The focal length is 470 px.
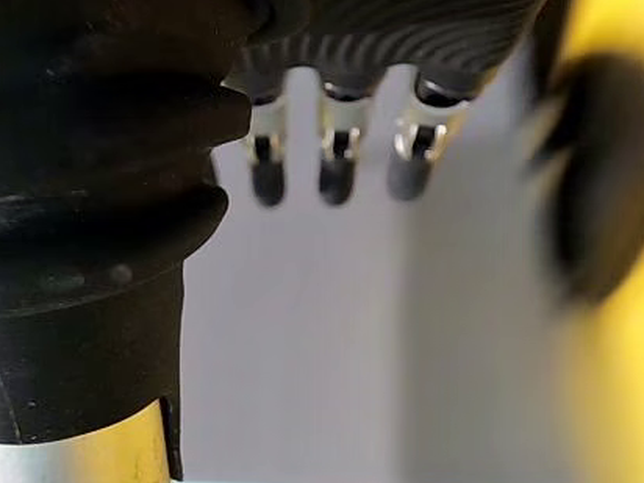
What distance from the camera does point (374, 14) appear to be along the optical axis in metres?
0.089

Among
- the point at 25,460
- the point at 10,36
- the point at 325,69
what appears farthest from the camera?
the point at 325,69

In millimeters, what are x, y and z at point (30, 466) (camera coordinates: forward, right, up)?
(74, -49, -38)

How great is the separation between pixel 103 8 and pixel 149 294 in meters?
0.042

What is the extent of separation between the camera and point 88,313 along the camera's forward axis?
6.7 centimetres

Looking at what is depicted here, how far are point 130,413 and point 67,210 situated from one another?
4.0 centimetres

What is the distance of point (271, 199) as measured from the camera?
0.619 ft

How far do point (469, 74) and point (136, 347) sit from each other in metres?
0.097

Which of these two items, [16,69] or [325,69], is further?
[325,69]

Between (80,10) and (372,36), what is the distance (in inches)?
2.47

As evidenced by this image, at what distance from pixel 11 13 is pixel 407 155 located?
140 mm

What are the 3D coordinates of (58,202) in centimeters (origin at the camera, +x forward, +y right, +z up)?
(5.8, -3.4, 0.5)

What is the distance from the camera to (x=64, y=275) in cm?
5.9

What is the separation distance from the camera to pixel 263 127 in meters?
0.148

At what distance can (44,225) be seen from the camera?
0.059m

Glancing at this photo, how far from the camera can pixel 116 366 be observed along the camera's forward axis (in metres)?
0.074

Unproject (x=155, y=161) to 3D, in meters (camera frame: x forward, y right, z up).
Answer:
(0.061, -0.022, 0.011)

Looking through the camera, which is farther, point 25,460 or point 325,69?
point 325,69

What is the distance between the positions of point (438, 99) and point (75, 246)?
112 millimetres

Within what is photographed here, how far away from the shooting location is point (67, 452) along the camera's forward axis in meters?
0.075

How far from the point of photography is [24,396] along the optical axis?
2.70 inches

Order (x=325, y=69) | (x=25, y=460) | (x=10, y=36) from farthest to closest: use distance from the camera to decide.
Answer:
(x=325, y=69) > (x=25, y=460) > (x=10, y=36)
